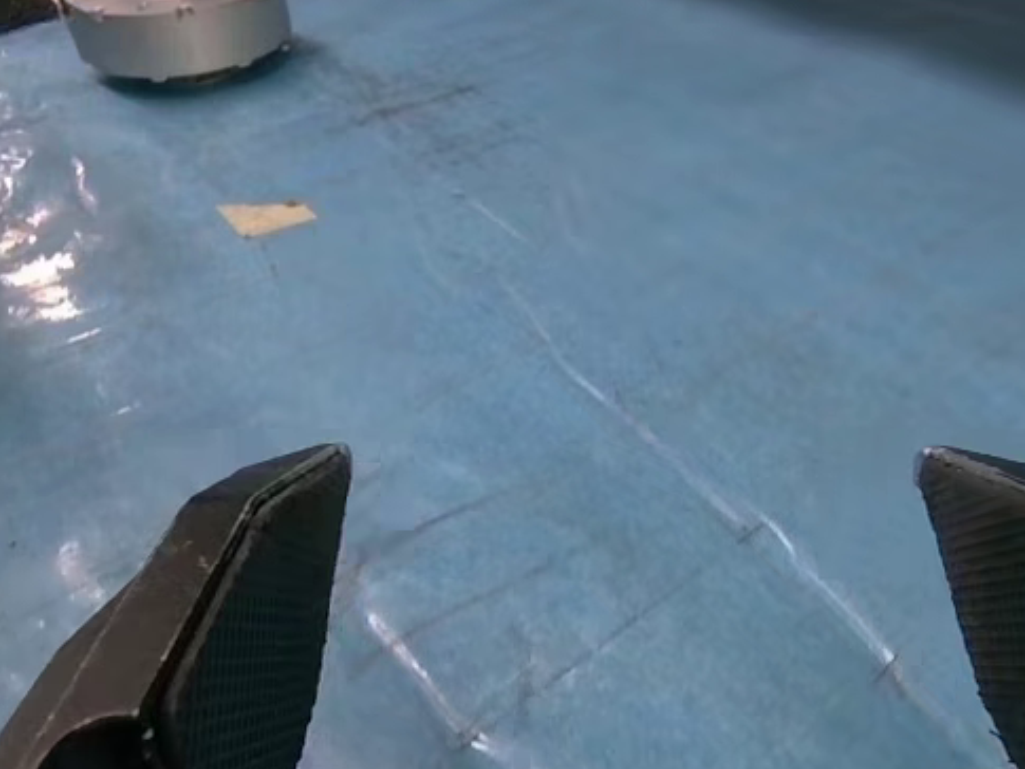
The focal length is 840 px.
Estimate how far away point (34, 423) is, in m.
0.20
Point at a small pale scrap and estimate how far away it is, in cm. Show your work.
Pixel: (250, 220)
Endpoints: (227, 221), (316, 216)
Apparent size = sqrt((316 - 227)**2 + (221 - 216)**2) = 89 px
True size ~ 2.9 cm
Depth = focal length * true size / apparent size = 840 * 2.9 / 89 = 27.4 cm
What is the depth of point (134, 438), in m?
0.20
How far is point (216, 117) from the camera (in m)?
0.33
